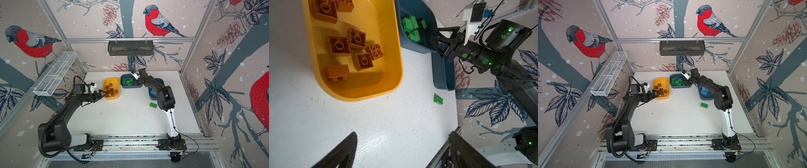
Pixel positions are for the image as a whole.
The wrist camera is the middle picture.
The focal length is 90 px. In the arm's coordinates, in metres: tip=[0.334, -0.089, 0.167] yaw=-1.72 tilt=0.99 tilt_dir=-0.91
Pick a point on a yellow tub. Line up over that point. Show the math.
Yellow tub: at (385, 75)
Spot straight below the gripper: (348, 117)
Offset right in the picture: about 0.079 m
Offset up in the picture: about 0.098 m
Picture right, in the arm's axes = (cos(yaw), sin(yaw)) = (cos(-1.72), sin(-1.72)) = (-0.149, -0.989)
Picture up, in the arm's axes = (-sin(yaw), cos(yaw)) = (0.989, -0.149)
Move = offset right * picture right + offset up * picture up = 0.079 * (-0.149, -0.989) + 0.098 * (0.989, -0.149) = (0.085, -0.093) m
Target = tip + move = (0.334, -0.089) + (0.085, -0.093) = (0.419, -0.182) m
Length of the move = sqrt(0.085^2 + (-0.093)^2) = 0.126 m
Lined up already (within 0.02 m)? 0.126 >= 0.02, so no
